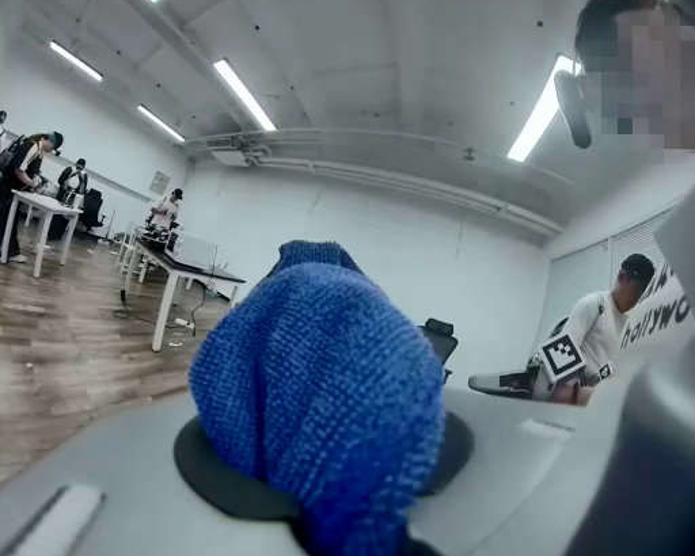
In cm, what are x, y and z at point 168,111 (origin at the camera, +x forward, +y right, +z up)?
(262.1, -375.0, 364.6)

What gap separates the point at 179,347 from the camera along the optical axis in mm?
1444

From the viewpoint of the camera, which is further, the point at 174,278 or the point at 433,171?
the point at 433,171

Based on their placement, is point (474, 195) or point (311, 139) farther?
point (311, 139)

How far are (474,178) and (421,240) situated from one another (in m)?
1.32

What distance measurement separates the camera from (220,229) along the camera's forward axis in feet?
12.64

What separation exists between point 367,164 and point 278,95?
191.1 cm

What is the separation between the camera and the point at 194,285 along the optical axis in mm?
3510

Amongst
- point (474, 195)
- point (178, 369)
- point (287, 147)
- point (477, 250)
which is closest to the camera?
point (178, 369)

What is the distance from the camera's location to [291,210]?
3.61 metres

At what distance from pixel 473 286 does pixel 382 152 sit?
2.61 m

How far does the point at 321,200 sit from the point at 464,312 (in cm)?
298.8

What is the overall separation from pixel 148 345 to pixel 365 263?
2.88 metres

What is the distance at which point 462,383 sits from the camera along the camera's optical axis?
2557 millimetres

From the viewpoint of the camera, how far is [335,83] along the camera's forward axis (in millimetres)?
2276

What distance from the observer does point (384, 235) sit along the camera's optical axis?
321.0cm

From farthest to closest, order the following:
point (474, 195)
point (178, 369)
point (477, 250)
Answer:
point (477, 250) → point (474, 195) → point (178, 369)

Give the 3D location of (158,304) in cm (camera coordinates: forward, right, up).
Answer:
(195.8, -239.1, -36.5)

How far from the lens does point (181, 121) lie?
9.747ft

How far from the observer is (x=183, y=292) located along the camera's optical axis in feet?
9.30

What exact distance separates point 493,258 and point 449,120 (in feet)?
7.07

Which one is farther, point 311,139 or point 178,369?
point 311,139

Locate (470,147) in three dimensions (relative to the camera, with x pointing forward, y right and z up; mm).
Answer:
(1913, 1417, 1442)
